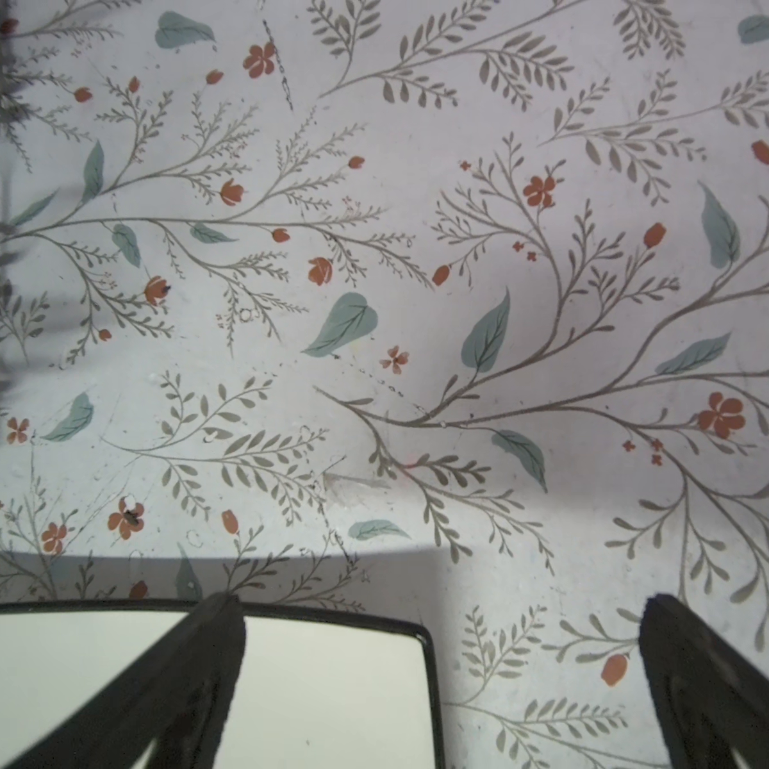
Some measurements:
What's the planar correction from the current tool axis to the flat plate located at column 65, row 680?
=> left: 14.3 cm and down: 8.4 cm
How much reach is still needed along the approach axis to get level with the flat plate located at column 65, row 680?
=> about 3.7 cm
